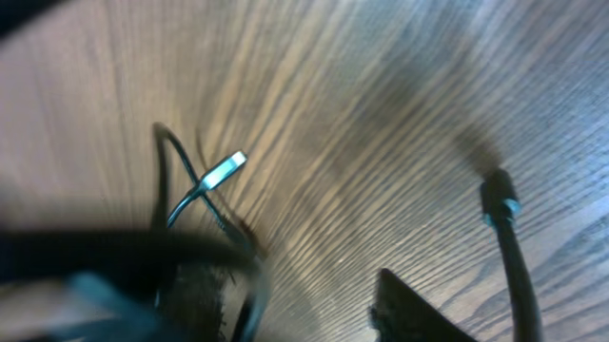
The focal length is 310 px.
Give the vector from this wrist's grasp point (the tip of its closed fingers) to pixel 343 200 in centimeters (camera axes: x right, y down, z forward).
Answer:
(2.3, -1.8, 7.3)

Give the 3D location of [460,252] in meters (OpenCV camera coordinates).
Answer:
(0.075, 0.039, 0.146)

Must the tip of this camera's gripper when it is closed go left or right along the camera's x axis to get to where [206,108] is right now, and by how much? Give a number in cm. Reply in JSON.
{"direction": "left", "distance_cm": 5.9}

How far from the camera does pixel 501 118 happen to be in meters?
0.112

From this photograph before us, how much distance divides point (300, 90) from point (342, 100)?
0.87 inches

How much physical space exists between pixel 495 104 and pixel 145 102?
0.214 meters

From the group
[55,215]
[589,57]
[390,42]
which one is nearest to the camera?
[589,57]

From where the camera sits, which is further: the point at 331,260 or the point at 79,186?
the point at 79,186

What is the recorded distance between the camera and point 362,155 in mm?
149

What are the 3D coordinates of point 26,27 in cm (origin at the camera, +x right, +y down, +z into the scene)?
(-23.4, -12.1, 26.0)

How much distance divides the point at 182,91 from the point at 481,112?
0.544ft

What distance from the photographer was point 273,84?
15.6 cm

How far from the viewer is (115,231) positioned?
37.7 cm

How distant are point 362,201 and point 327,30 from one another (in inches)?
3.34

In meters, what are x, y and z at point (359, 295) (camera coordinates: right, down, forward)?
(0.037, 0.081, 0.198)

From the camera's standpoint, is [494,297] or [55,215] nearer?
[494,297]

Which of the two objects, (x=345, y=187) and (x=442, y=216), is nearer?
(x=442, y=216)

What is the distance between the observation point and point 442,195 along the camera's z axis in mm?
138

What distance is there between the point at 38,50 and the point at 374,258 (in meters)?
0.326

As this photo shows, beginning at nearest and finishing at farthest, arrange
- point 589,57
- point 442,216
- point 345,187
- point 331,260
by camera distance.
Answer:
point 589,57 < point 442,216 < point 345,187 < point 331,260

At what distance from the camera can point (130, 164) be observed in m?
0.275

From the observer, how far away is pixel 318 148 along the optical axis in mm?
161

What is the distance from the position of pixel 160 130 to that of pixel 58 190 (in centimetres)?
30.8

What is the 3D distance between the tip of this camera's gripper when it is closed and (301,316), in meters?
0.173

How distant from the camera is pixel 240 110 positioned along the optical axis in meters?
0.176

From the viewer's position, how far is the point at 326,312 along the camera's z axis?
0.737 ft

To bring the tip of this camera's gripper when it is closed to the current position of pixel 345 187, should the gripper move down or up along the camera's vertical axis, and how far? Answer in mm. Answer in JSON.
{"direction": "up", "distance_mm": 25}
